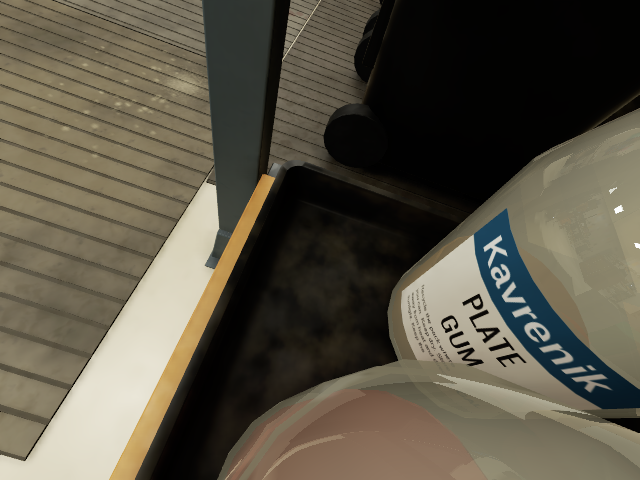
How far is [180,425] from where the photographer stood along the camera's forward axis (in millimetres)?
199

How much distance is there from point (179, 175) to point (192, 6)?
692mm

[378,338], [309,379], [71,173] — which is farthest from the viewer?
[71,173]

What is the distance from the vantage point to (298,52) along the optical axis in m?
0.973

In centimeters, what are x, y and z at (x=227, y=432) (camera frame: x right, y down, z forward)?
(-6.7, 14.0, 22.4)

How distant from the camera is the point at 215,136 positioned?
331 millimetres

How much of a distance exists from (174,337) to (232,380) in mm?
307

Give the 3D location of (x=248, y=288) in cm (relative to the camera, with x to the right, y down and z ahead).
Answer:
(-6.5, 4.4, 27.9)

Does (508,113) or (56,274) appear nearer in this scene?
(56,274)

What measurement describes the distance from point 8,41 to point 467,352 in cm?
112.1

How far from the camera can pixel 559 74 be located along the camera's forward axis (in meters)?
0.495

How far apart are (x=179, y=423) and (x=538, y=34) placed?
0.649 meters

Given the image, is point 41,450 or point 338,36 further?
point 338,36

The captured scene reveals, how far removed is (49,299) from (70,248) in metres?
0.090

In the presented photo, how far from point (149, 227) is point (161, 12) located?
0.756 m

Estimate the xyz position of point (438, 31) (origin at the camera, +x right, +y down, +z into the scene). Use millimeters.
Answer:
(189, -332, 489)

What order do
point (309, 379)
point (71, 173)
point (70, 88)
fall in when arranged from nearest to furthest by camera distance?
point (309, 379), point (71, 173), point (70, 88)

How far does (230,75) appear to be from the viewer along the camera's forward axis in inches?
10.53

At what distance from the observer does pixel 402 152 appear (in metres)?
0.707

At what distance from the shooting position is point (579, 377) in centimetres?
14.0

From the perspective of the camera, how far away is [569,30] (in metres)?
0.445

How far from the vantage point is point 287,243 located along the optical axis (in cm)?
31.3

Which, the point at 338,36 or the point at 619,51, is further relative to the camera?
the point at 338,36
